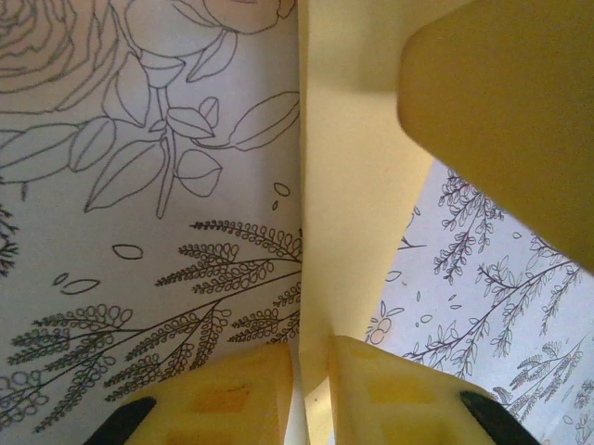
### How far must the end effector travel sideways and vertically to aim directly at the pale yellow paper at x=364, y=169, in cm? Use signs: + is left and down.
(-1.4, -4.5)

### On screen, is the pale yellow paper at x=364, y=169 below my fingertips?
no

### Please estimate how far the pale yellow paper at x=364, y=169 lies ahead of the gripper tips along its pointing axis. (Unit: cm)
1.7

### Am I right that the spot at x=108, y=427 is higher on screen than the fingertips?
no

